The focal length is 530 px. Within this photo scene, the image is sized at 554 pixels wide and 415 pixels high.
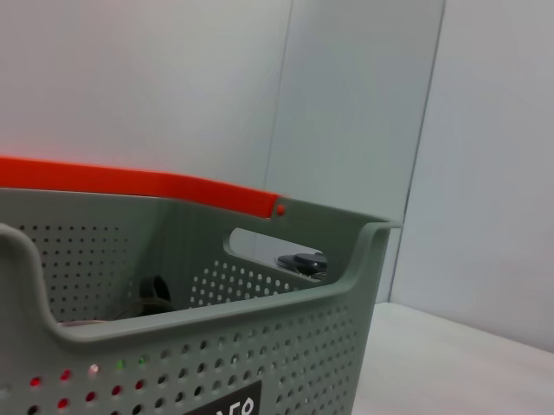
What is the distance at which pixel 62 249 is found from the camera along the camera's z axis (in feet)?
1.44

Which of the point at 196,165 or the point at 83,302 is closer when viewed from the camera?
the point at 83,302

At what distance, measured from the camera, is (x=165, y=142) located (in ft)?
1.68

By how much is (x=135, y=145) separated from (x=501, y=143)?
0.61 meters

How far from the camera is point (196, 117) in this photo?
1.757 ft

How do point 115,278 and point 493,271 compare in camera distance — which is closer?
point 115,278

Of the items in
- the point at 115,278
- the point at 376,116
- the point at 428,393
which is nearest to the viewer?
the point at 115,278

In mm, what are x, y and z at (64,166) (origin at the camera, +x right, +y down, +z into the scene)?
(-168, -36, 432)

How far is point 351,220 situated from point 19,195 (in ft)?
0.84

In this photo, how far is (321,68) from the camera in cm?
67.2

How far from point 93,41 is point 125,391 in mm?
329

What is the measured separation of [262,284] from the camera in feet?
1.51

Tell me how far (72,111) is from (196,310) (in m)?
0.28

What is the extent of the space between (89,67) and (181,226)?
0.16 m

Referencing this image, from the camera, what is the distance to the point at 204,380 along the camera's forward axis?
9.10 inches

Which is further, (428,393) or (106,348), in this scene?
(428,393)

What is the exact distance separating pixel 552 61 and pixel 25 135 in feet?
2.47

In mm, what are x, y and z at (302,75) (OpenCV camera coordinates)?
(38, -166, 647)

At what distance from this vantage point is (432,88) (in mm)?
912

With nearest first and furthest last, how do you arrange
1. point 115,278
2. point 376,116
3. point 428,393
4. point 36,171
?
point 36,171 < point 115,278 < point 428,393 < point 376,116

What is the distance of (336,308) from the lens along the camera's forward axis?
31.3cm

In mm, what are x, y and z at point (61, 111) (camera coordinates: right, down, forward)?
(-169, -80, 430)

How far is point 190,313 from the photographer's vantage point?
21.4cm
